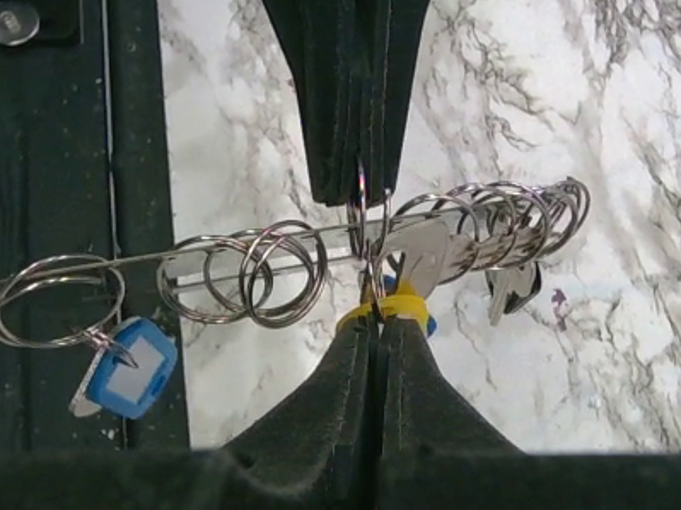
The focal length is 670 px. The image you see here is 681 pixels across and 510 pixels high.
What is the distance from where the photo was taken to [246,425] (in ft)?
1.121

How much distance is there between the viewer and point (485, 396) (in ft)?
1.165

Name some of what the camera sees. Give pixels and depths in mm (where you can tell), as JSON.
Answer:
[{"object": "yellow-headed key", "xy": [407, 304], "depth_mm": 150}, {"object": "dark-headed key", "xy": [512, 285]}, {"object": "blue-tagged key", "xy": [133, 369]}]

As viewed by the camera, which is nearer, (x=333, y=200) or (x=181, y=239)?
(x=333, y=200)

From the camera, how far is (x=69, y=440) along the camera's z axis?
336mm

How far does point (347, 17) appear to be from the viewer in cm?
11.8

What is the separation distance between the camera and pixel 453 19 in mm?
435

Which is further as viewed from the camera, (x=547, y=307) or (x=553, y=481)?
(x=547, y=307)

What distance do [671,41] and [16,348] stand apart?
1.475 feet

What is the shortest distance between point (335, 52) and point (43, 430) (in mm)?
284

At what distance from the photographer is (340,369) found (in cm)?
10.8

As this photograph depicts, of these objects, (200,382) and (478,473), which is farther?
(200,382)

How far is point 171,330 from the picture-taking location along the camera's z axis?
14.02 inches

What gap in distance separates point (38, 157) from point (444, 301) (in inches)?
9.25

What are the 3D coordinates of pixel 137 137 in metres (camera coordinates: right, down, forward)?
(-0.114, -0.067, 0.393)

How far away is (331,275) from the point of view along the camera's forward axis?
37.1 cm

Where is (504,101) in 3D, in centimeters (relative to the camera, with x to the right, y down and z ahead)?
(10.5, -9.8, 41.7)
